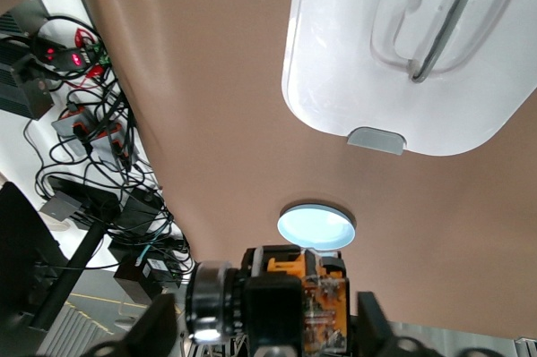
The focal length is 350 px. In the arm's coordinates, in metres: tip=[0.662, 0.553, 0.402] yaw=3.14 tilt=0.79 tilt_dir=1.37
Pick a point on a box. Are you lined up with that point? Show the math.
Box: pixel (430, 69)
Going straight down, the gripper lands at: (266, 302)
Offset right in the picture ≈ 0.091 m
Offset up in the picture ≈ 0.001 m
Picture right, in the arm's axes = (cos(yaw), sin(yaw)) = (cos(3.14), sin(3.14)) = (-1.000, 0.002)
Picture up, in the arm's axes = (-sin(yaw), cos(yaw)) = (-0.002, -1.000)
Move = offset right · picture right + offset up · picture up = 0.091 · (-1.000, 0.002) + 0.001 · (-0.002, -1.000) = (-0.091, -0.001) m
Target = tip + move = (0.662, 0.553) + (-0.091, -0.001) = (0.571, 0.552) m
Distance to move = √((-0.091)² + (-0.001)²) = 0.091 m
Lined up (within 0.02 m)? 0.091 ≥ 0.02, so no
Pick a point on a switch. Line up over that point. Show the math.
Switch: pixel (310, 305)
Going straight down, the gripper lands at: (266, 302)
Offset right in the picture ≈ 0.020 m
Offset up in the picture ≈ 0.004 m
Picture right, in the arm's axes = (cos(yaw), sin(yaw)) = (cos(3.14), sin(3.14)) = (-1.000, 0.002)
Picture up, in the arm's axes = (-sin(yaw), cos(yaw)) = (-0.002, -1.000)
Move = offset right · picture right + offset up · picture up = 0.020 · (-1.000, 0.002) + 0.004 · (-0.002, -1.000) = (-0.020, -0.004) m
Target = tip + move = (0.662, 0.553) + (-0.020, -0.004) = (0.642, 0.549) m
Distance to move = √((-0.020)² + (-0.004)²) = 0.02040 m
Lined up before moving (within 0.02 m)? 0.02040 ≥ 0.02, so no
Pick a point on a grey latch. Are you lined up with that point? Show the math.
Grey latch: pixel (376, 140)
Going straight down, the gripper lands at: (266, 302)
Offset right in the picture ≈ 0.067 m
Offset up in the picture ≈ -0.115 m, after correcting for the viewing angle (in raw pixels, the point is above the landing spot)
Picture right, in the arm's axes = (cos(yaw), sin(yaw)) = (cos(3.14), sin(3.14)) = (-1.000, 0.002)
Picture up, in the arm's axes = (-sin(yaw), cos(yaw)) = (-0.002, -1.000)
Move = offset right · picture right + offset up · picture up = 0.067 · (-1.000, 0.002) + (-0.115) · (-0.002, -1.000) = (-0.067, 0.115) m
Target = tip + move = (0.662, 0.553) + (-0.067, 0.115) = (0.595, 0.668) m
Distance to move = √((-0.067)² + 0.115²) = 0.133 m
Lined up (within 0.02 m)? 0.133 ≥ 0.02, so no
